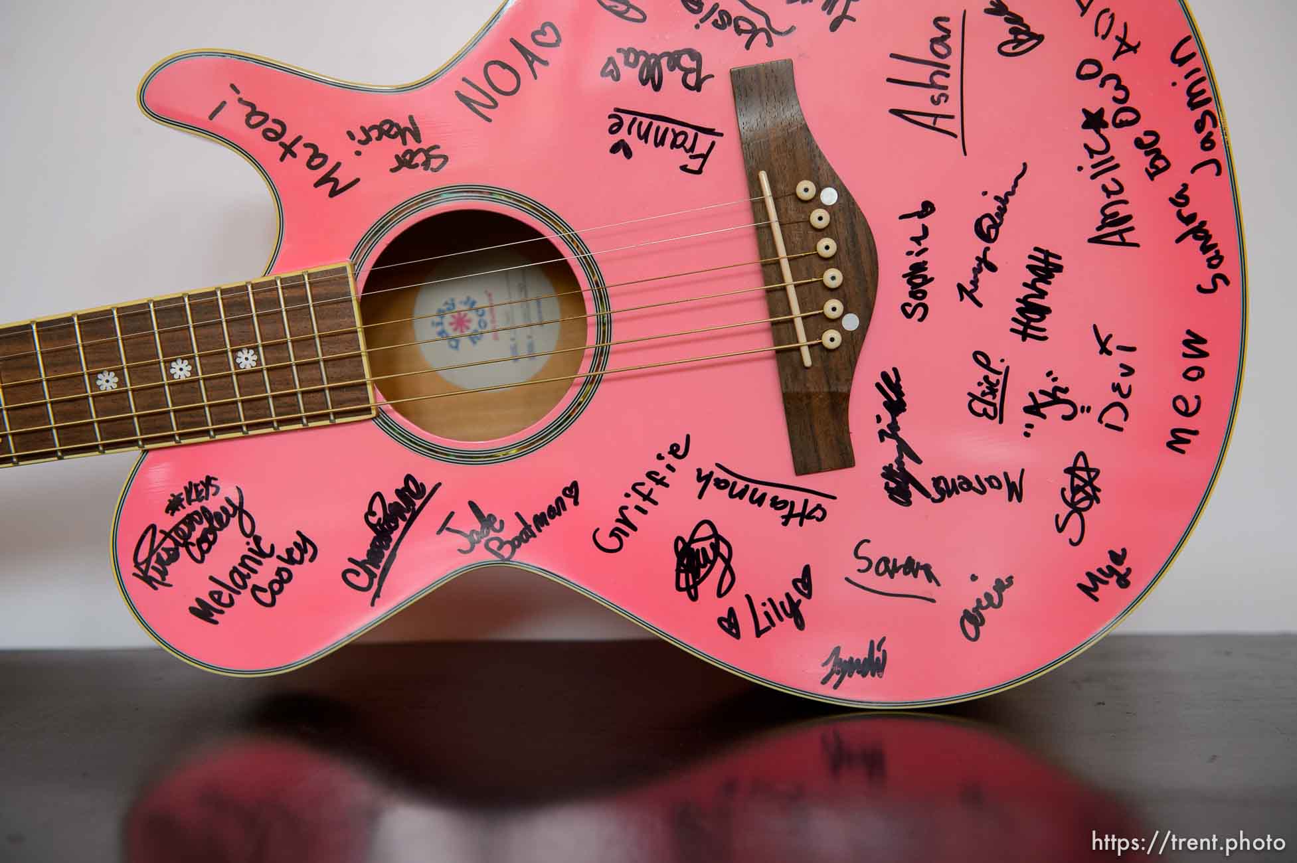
I want to know how far the guitar sound hole at x=472, y=324 is from the camera. Use inches. Answer in a sentence. Answer: From the lens, the guitar sound hole at x=472, y=324 is about 18.0 inches away.
what depth is the guitar bridge at
Use inches. Answer in a sentence. Answer: The distance between the lens and the guitar bridge is 14.6 inches.
How far into the scene is the spot at x=89, y=337, counting from the camera, in inches? Answer in a sentence. Answer: Along the camera's viewing axis, the spot at x=89, y=337 is 15.9 inches out.
